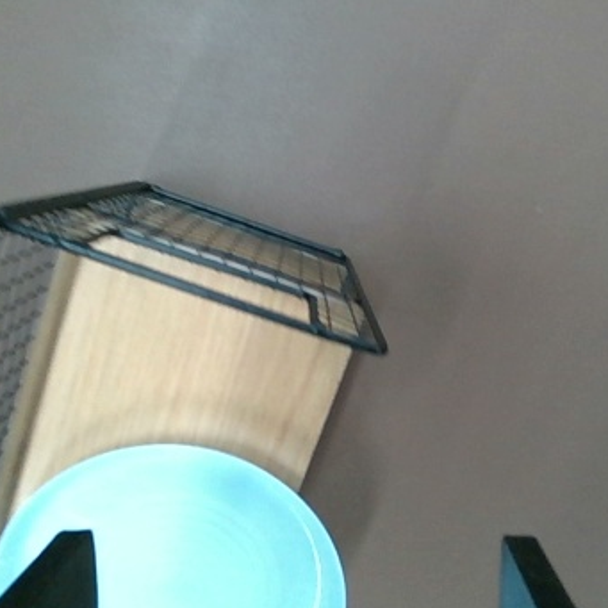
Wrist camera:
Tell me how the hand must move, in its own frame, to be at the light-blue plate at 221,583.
Left: 5.7 centimetres, down: 11.7 centimetres, forward: 19.9 centimetres
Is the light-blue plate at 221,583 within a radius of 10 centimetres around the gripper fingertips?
No
